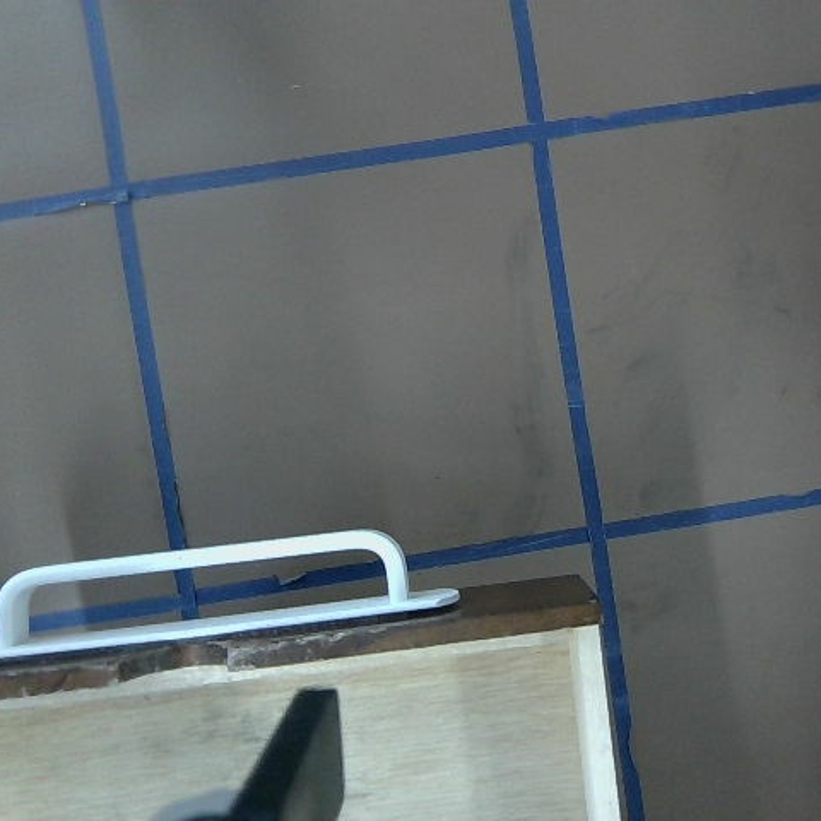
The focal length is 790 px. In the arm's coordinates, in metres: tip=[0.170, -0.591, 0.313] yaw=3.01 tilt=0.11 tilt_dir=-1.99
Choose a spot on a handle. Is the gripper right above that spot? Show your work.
Handle: at (12, 599)
Where the gripper would land: (522, 515)
Gap right in the picture ≈ -0.212 m
Gap up in the picture ≈ -0.012 m
Picture right, in the arm's axes = (cos(yaw), sin(yaw)) = (cos(3.01), sin(3.01)) = (-0.991, 0.131)
Picture up, in the arm's axes = (-sin(yaw), cos(yaw)) = (-0.131, -0.991)
Move = gap right * picture right + gap up * picture up = -0.212 * (-0.991, 0.131) + (-0.012) * (-0.131, -0.991) = (0.212, -0.016) m
Target = tip + move = (0.170, -0.591) + (0.212, -0.016) = (0.382, -0.607) m
Length of the move = sqrt(0.212^2 + (-0.016)^2) = 0.213 m
Lined up (within 0.02 m)? 0.213 >= 0.02, so no
